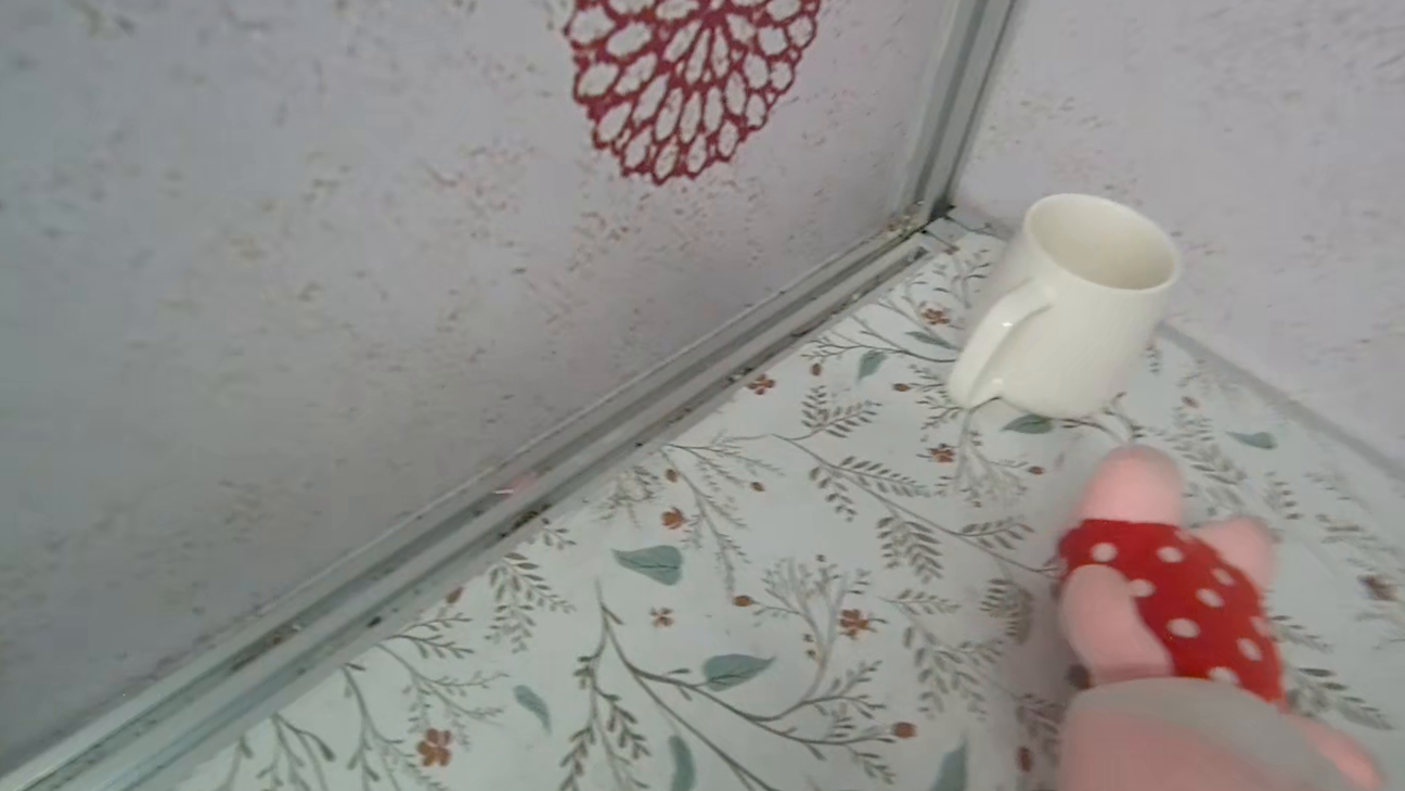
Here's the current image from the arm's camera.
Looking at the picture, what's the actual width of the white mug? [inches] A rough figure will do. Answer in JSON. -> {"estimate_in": 3}
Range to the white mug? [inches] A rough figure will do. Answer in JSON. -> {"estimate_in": 14}
